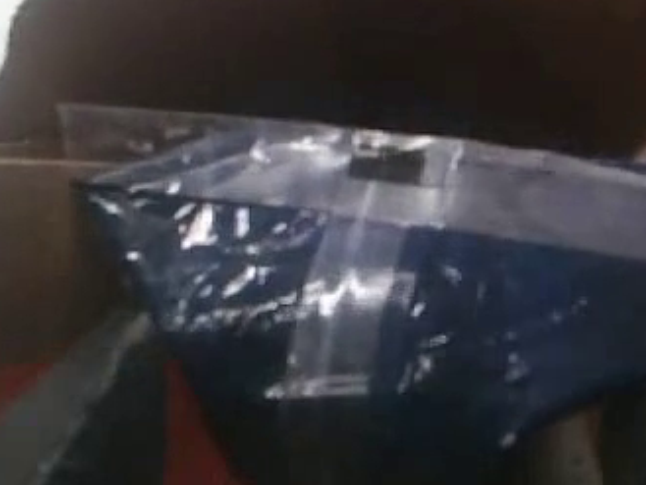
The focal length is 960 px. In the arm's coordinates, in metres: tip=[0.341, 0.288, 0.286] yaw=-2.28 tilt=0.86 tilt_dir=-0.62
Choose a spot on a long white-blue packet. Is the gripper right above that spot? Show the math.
Long white-blue packet: at (403, 273)
Going straight down, the gripper lands at: (393, 404)
Offset right in the image ≈ 0.002 m
Offset up in the image ≈ 0.008 m
Image right, in the arm's axes = (cos(yaw), sin(yaw)) = (cos(-2.28), sin(-2.28)) = (-0.651, -0.759)
Image up, in the arm's axes = (-sin(yaw), cos(yaw)) = (0.759, -0.651)
Move = offset right × image right + offset up × image up = 0.002 × (-0.651, -0.759) + 0.008 × (0.759, -0.651) = (0.005, -0.007) m
New position = tip + move = (0.341, 0.288) + (0.005, -0.007) = (0.346, 0.281) m
Distance to move = √(0.005² + (-0.007)²) = 0.009 m
Lined up (within 0.02 m)? 0.009 < 0.02, so yes
